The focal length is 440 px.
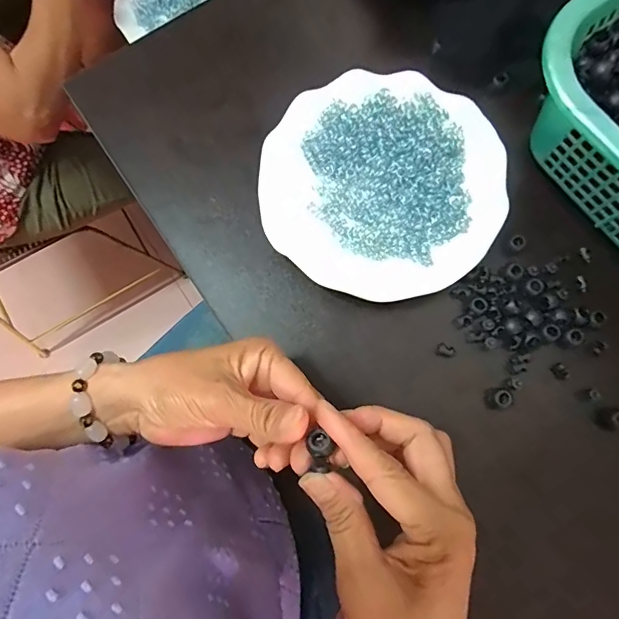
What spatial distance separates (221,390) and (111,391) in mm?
70

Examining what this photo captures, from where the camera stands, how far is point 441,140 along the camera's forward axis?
1.138ft

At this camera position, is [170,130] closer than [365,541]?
No

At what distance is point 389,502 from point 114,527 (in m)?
0.14

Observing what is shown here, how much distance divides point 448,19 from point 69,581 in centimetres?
45.1

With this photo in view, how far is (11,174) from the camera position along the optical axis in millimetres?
660

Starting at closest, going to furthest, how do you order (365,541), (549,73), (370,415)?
(365,541), (370,415), (549,73)

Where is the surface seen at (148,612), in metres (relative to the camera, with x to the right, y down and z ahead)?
(-0.069, 0.129, 0.190)

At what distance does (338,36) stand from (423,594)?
0.44 meters

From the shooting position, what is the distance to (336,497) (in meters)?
0.23

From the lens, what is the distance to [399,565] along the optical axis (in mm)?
213

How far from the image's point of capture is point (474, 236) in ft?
1.10

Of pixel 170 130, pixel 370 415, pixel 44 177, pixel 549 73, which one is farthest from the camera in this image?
pixel 44 177

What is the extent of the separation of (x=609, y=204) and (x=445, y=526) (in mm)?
255

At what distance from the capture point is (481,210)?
1.115ft

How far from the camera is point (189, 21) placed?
1.293 ft

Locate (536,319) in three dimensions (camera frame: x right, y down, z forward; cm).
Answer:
(16.8, 0.7, 33.1)

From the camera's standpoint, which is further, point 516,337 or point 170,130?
point 170,130

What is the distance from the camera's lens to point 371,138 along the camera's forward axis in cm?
34.9

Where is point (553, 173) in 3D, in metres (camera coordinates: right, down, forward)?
(0.190, -0.106, 0.348)

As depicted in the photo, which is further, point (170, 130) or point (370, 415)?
point (170, 130)

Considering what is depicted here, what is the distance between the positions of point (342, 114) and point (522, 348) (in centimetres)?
22.7

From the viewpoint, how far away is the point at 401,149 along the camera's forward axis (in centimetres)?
34.8
